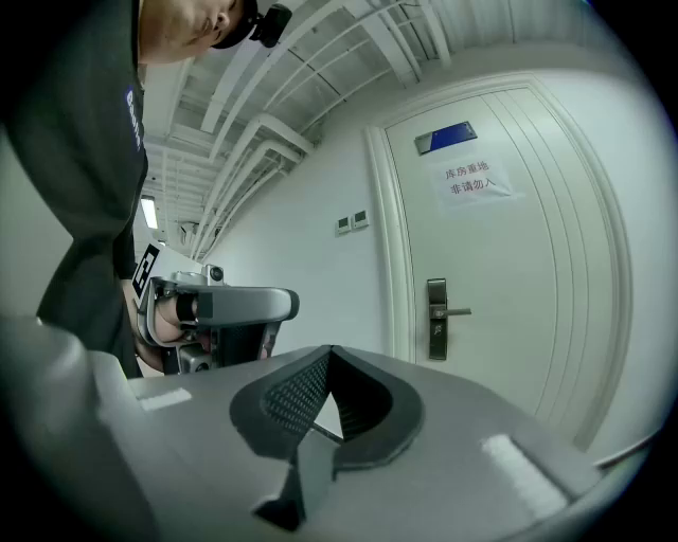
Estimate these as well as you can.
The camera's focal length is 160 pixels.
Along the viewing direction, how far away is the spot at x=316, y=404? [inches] 3.1
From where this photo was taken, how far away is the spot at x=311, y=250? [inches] 41.8
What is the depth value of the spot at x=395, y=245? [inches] 27.3
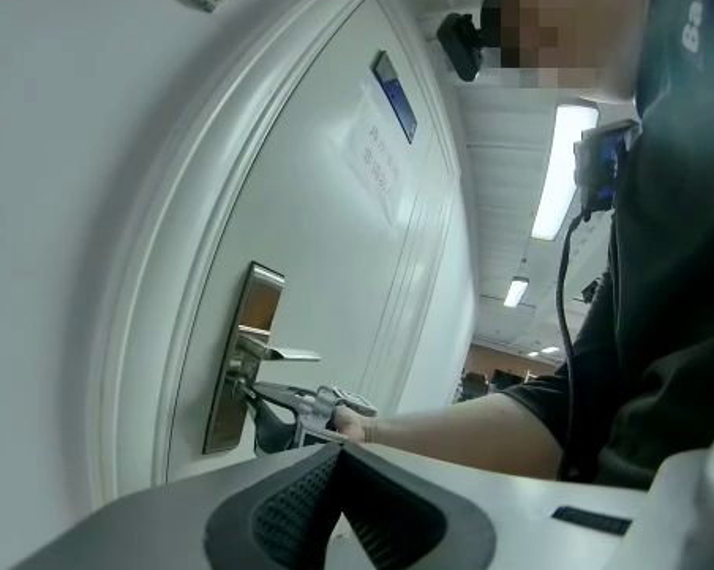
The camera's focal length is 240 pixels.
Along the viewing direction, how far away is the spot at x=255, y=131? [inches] 12.6
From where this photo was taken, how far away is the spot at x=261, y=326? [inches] 14.6
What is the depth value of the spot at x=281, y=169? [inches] 15.0
